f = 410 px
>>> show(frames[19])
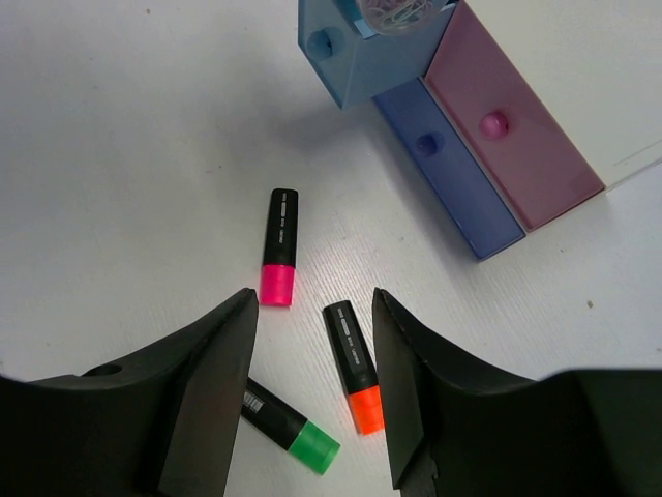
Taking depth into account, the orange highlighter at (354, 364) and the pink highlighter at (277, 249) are 11 cm apart.
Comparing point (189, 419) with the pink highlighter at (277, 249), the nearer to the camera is point (189, 419).
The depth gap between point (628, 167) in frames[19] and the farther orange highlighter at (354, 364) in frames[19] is 9 cm.
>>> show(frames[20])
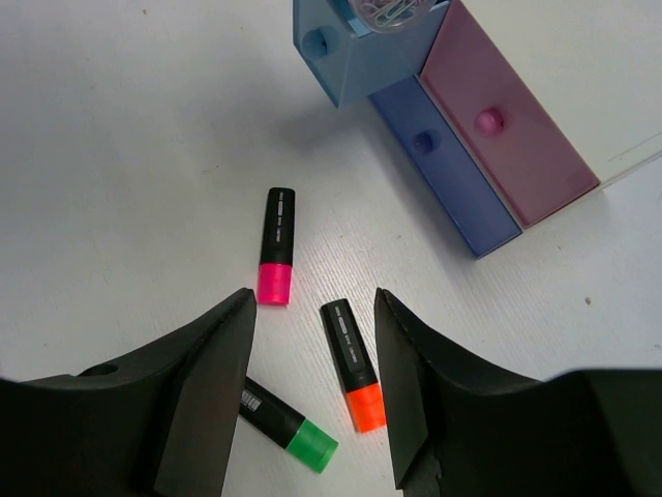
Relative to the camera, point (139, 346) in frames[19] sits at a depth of 32 cm.
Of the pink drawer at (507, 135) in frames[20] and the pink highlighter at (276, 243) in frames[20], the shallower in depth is the pink drawer.
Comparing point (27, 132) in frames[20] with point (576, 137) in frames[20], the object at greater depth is point (27, 132) in frames[20].
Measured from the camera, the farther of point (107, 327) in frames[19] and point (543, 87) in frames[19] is point (107, 327) in frames[19].
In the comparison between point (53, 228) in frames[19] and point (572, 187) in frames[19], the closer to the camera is point (572, 187) in frames[19].
